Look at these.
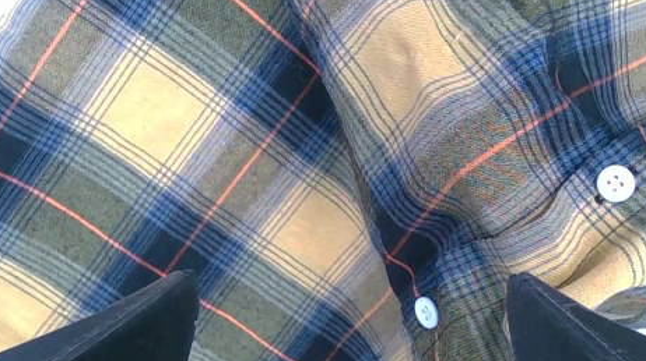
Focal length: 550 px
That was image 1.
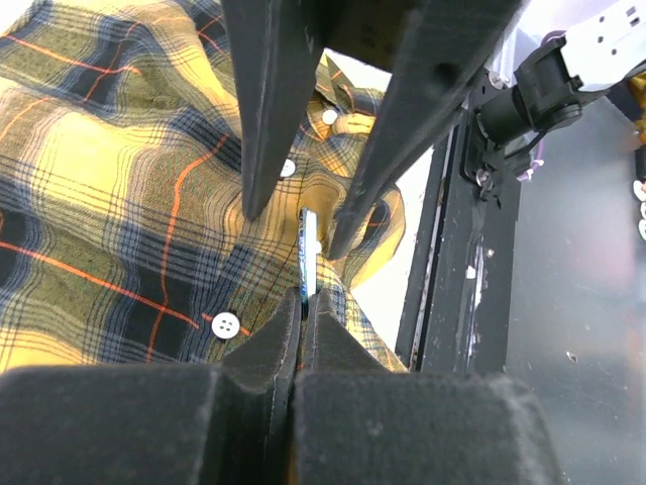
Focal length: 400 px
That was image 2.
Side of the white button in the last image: left.
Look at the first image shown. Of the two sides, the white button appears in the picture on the right.
